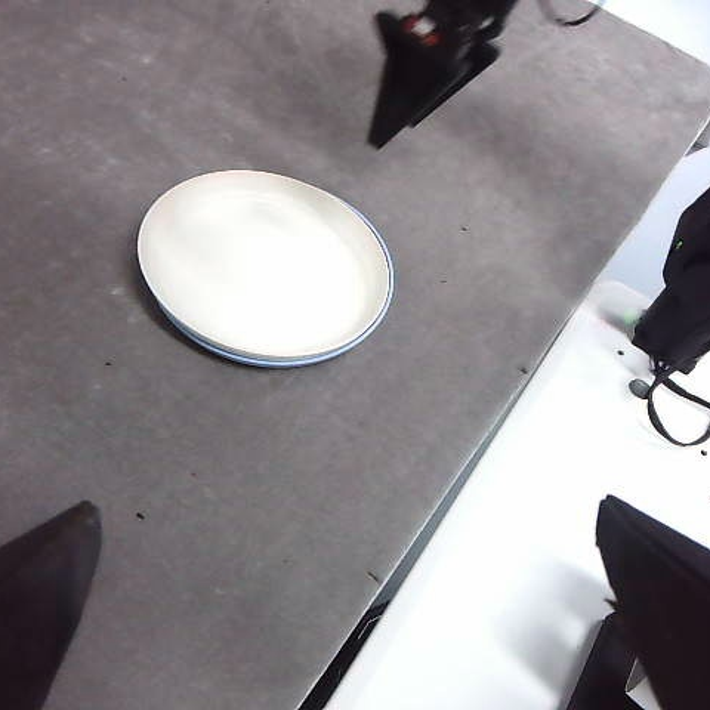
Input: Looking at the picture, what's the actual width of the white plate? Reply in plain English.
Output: About 8.3 inches.
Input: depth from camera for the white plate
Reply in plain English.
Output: Estimated at 22.4 inches.
